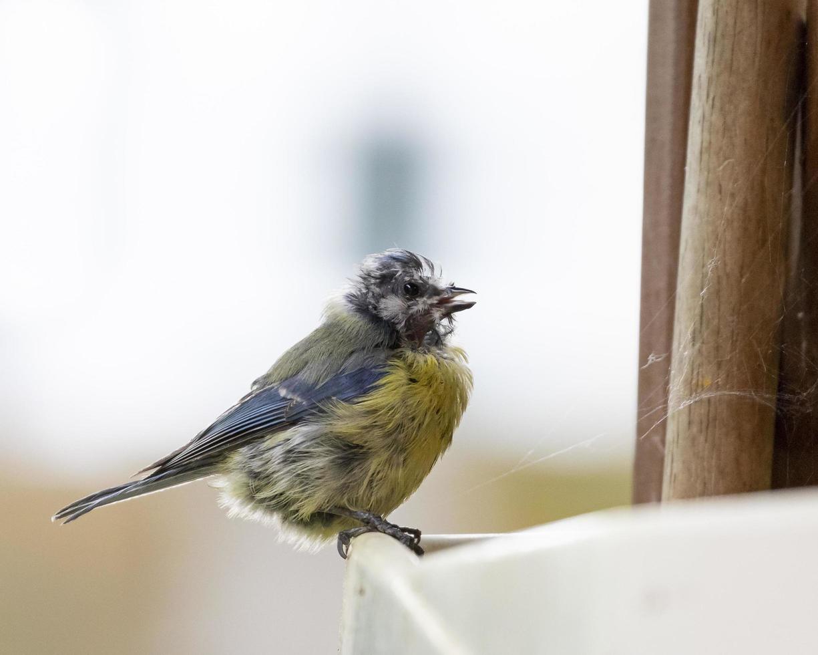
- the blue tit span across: 5.9 cm
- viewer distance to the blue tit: 31.6 cm
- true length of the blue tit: 11.2 cm
